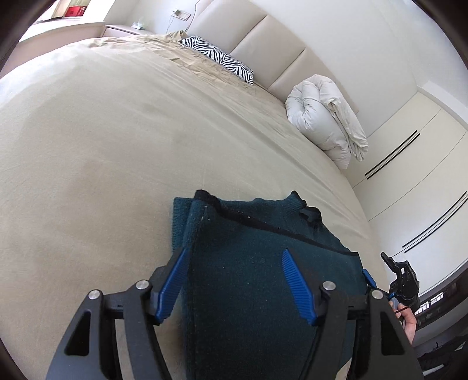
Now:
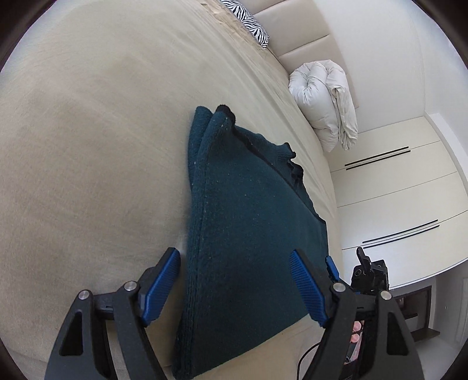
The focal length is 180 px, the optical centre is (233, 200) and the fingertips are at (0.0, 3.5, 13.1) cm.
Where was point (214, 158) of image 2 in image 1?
[201, 258]
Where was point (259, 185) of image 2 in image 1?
[264, 265]
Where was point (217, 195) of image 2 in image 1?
[210, 301]
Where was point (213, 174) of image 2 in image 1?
[201, 279]
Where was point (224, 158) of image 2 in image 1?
[214, 252]
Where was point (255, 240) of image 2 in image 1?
[264, 330]
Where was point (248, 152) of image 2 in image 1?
[245, 229]
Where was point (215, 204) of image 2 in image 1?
[208, 312]
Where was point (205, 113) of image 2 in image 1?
[182, 206]
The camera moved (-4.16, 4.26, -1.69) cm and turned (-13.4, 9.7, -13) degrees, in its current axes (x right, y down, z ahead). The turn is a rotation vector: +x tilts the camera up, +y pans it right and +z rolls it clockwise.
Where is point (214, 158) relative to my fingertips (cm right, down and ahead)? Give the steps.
In image 1: (201, 258)
Lens distortion: small
Corrected for the turn = (201, 258) rotated by (13.4, -9.7, 13) degrees = (163, 204)
Parallax in x = 163 - 214 = -51 px
Pixels from centre = 163 - 233 = -70 px
Depth = (focal length × move right - pixels from centre × move ahead) / parallax = (180 × (-4.16) - (-70) × (-1.69)) / (-51) = (-748.8 - 118.3) / (-51) = -867.1 / (-51) = 17.0 cm
Right of the camera = (x - centre x) × depth / focal length = (214 - 233) × 17.0 / 180 = -1.8 cm
Down from the camera = (y - centre y) × depth / focal length = (158 - 200) × 17.0 / 180 = -4.0 cm
Offset = (right, down, depth) - fingertips = (-1.8, -4.0, 17.0) - (0.0, 3.5, 13.1) = (-1.8, -7.5, 3.9) cm
Is that point where the fingertips would close? no
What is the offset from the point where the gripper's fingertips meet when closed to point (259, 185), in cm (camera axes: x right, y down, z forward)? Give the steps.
In image 1: (264, 265)
Lens distortion: small
Corrected for the turn = (264, 265) rotated by (13.4, -9.7, 13) degrees = (223, 222)
Parallax in y = 222 - 185 = 37 px
Pixels from centre = 222 - 200 = 22 px
Depth = (focal length × move down - pixels from centre × move ahead) / parallax = (180 × 4.26 - 22 × (-1.69)) / 37 = (766.8 - (-37.18)) / 37 = 803.98 / 37 = 21.7 cm
Right of the camera = (x - centre x) × depth / focal length = (259 - 233) × 21.7 / 180 = 3.1 cm
Down from the camera = (y - centre y) × depth / focal length = (185 - 200) × 21.7 / 180 = -1.8 cm
Offset = (right, down, depth) - fingertips = (3.1, -1.8, 21.7) - (0.0, 3.5, 13.1) = (3.1, -5.3, 8.6) cm
Is that point where the fingertips would close? no
